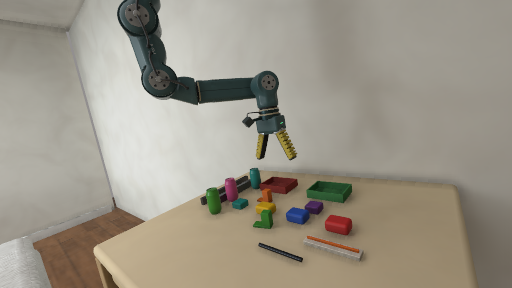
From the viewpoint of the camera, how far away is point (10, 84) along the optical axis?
246.7 centimetres

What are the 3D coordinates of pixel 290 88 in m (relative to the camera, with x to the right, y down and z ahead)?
(0.162, -0.261, 1.000)

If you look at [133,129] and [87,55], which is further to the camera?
[87,55]

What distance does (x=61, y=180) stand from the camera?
2.782 m

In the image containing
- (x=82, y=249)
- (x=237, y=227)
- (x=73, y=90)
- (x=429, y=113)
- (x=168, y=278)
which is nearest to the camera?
(x=168, y=278)

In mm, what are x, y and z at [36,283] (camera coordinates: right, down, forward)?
(-884, 562, 857)

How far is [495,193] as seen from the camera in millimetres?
645

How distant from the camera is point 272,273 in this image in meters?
0.447

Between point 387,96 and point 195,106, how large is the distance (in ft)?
3.804

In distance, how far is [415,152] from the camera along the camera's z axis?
0.749 m

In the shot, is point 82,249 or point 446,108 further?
point 82,249

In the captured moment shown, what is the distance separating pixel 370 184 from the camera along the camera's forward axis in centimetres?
80.4

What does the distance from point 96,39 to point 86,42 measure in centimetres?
36.9

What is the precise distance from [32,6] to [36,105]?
1.102m

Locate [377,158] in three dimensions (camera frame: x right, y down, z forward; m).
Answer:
(0.474, 0.057, 0.830)

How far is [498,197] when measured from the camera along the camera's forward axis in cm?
64.3

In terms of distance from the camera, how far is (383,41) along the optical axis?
73.7 cm

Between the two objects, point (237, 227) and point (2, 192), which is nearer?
point (237, 227)

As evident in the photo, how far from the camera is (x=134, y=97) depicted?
2079 millimetres

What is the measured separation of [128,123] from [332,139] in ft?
7.283

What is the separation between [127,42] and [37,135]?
6.146ft

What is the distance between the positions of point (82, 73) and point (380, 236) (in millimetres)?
3842

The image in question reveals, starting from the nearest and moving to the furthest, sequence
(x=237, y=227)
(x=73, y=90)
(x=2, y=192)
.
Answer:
1. (x=237, y=227)
2. (x=2, y=192)
3. (x=73, y=90)
